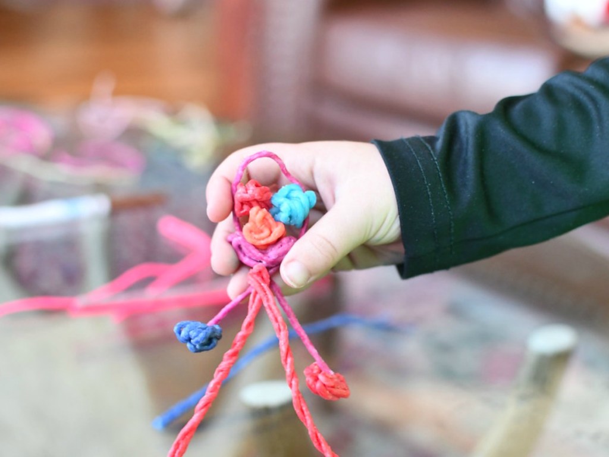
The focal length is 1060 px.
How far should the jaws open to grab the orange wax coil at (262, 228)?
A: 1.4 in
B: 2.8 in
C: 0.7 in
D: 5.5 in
C
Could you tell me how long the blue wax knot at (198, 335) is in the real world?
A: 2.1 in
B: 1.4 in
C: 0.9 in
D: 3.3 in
C
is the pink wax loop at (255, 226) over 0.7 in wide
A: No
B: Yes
B
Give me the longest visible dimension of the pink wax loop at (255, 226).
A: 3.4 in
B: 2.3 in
B
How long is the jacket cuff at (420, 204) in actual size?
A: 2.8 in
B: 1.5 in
A
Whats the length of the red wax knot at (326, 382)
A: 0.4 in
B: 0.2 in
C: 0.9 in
C
